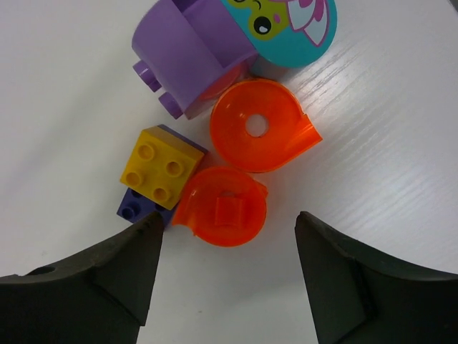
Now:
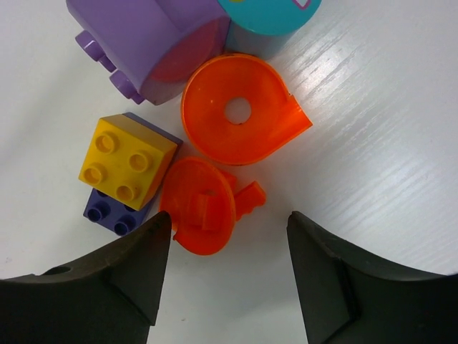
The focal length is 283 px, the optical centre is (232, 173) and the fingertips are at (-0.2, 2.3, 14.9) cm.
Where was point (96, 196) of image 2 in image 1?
[130, 196]
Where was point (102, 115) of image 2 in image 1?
[143, 125]
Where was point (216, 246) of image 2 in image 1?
[235, 241]
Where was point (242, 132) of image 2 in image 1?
[260, 144]
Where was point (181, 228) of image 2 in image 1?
[203, 226]
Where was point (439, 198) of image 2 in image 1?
[433, 205]
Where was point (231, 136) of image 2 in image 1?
[251, 147]
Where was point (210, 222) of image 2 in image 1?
[231, 220]
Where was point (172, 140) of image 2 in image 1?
[200, 149]
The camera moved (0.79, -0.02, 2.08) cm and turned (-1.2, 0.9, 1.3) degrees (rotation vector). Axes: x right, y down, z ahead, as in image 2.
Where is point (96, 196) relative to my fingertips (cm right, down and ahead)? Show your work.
Match in image 1: (130, 196)
Lens distortion: small
Without the rotation = (130, 196) rotated by (1.2, -0.9, -1.3) degrees = (126, 193)
Disparity in x = 126 - 96 = 30 px
Pixels from centre = 126 - 232 = -106 px
Depth = (focal length · move right - pixels from centre · move ahead) / disparity = (283 · 0.79 - (-106) · 2.08) / 30 = (223.57 - (-220.48)) / 30 = 444.05 / 30 = 14.8 cm
Right of the camera = (x - centre x) · depth / focal length = (96 - 232) · 14.8 / 283 = -7.1 cm
Down from the camera = (y - centre y) · depth / focal length = (196 - 173) · 14.8 / 283 = 1.2 cm
Offset = (right, down, depth) - fingertips = (-7.1, 1.2, 14.8) - (-0.2, 2.3, 14.9) = (-6.9, -1.1, -0.1) cm
Between the fingers? no
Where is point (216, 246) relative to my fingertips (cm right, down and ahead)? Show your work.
Match in image 1: (235, 241)
Lens distortion: small
Without the rotation = (235, 241) rotated by (1.2, -0.9, -1.3) degrees = (232, 235)
Disparity in x = 232 - 216 = 16 px
Pixels from centre = 232 - 232 = 0 px
Depth = (focal length · move right - pixels from centre · move ahead) / disparity = (283 · 0.79 - 0 · 2.08) / 16 = (223.57 - 0) / 16 = 223.57 / 16 = 14.0 cm
Right of the camera = (x - centre x) · depth / focal length = (216 - 232) · 14.0 / 283 = -0.8 cm
Down from the camera = (y - centre y) · depth / focal length = (246 - 173) · 14.0 / 283 = 3.6 cm
Offset = (right, down, depth) - fingertips = (-0.8, 3.6, 14.0) - (-0.2, 2.3, 14.9) = (-0.6, 1.3, -0.9) cm
Between the fingers? yes
